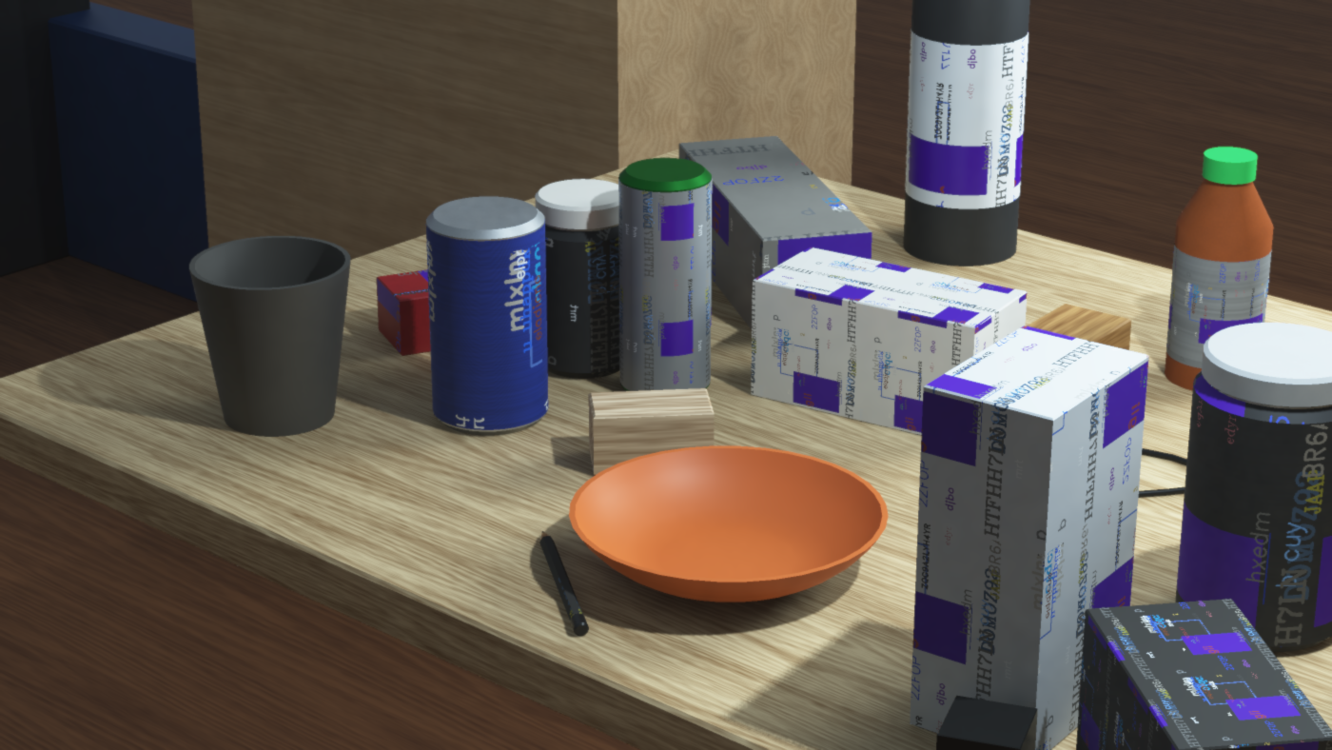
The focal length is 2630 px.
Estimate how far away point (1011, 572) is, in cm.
111.9
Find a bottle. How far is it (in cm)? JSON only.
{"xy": [1217, 261], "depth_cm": 150.5}
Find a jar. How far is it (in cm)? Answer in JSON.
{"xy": [581, 277], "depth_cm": 152.6}
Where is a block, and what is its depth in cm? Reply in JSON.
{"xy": [647, 424], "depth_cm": 141.8}
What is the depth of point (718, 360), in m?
1.58
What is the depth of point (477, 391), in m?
1.47
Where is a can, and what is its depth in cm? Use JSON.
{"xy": [665, 274], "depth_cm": 148.9}
